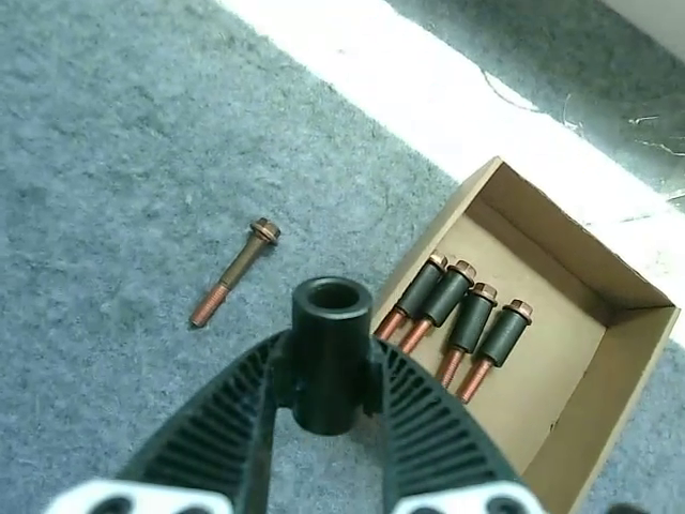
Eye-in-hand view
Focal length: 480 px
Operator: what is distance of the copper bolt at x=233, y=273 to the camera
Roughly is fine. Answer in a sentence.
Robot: Its depth is about 290 mm.
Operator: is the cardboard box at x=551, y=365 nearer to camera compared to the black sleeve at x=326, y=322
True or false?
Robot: False
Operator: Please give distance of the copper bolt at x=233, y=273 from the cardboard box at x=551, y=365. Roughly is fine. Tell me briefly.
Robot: Straight line: 220 mm.
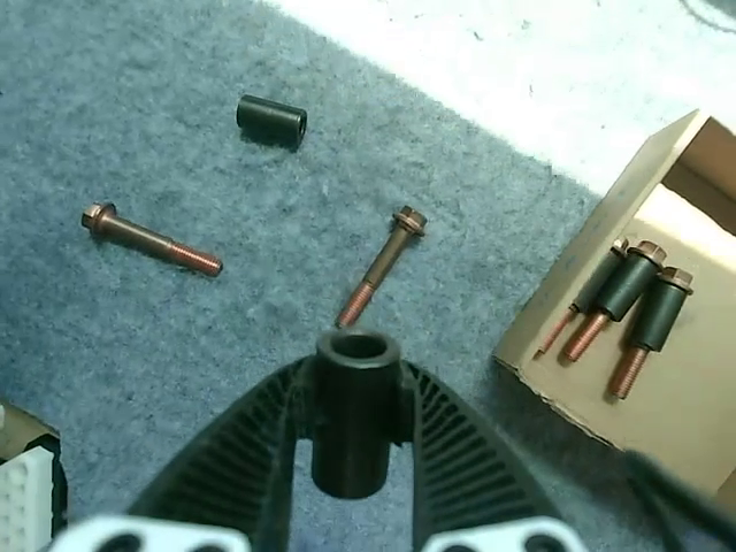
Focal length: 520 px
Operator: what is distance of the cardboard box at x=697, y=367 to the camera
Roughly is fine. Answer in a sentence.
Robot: Its depth is about 289 mm.
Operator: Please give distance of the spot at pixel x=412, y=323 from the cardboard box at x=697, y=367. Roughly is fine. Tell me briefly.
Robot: Straight line: 160 mm.
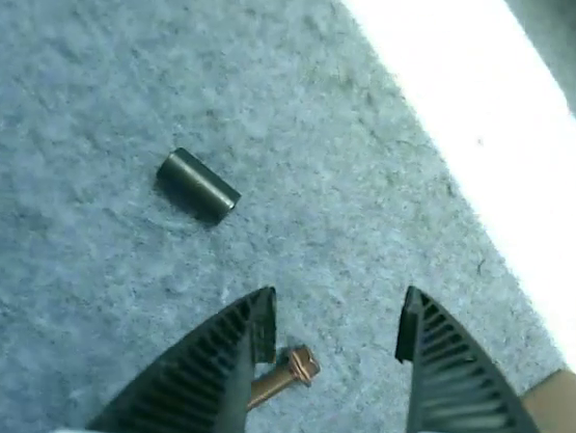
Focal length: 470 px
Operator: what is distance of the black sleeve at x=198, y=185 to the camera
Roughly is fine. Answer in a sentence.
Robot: Its depth is about 205 mm.
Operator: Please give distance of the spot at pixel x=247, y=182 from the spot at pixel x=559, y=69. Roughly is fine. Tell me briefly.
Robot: Straight line: 179 mm.
